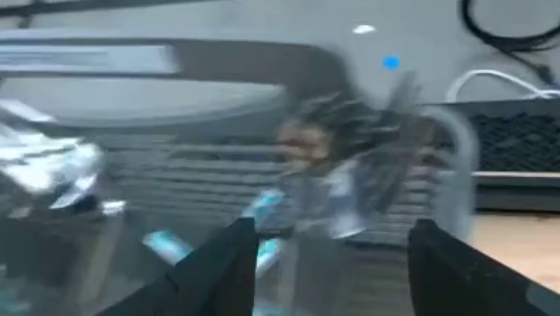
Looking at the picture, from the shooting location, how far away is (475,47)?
1.312m

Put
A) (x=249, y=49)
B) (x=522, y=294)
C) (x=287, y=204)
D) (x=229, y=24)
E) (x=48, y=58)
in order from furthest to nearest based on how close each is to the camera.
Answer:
(x=229, y=24) → (x=287, y=204) → (x=48, y=58) → (x=249, y=49) → (x=522, y=294)

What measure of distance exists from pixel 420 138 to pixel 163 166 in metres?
0.116

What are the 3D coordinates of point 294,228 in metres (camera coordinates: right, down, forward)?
(0.006, 0.029, 0.190)

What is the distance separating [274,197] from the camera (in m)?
0.194

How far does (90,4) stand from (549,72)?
171.0 centimetres

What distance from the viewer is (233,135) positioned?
0.183 metres

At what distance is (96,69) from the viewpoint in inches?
6.43

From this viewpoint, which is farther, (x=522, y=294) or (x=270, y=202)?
(x=270, y=202)

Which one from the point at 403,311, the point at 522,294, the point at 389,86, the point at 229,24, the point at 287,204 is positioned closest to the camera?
the point at 522,294

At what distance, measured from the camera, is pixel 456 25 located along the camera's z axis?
136.2cm

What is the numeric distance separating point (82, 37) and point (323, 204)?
10.8 cm

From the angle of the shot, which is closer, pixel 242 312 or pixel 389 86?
pixel 242 312

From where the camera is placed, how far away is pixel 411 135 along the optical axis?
160 mm

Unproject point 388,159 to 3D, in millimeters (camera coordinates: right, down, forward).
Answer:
(40, 1, 167)

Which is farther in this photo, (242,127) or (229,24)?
(229,24)

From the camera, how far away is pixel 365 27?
57.26 inches

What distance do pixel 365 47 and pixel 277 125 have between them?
1.320m

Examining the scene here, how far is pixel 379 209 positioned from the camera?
0.578 feet

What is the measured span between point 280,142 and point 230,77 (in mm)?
36

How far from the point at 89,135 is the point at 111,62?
0.065m

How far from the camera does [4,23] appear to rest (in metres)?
1.995

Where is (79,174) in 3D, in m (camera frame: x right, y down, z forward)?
(-0.100, 0.008, 0.229)
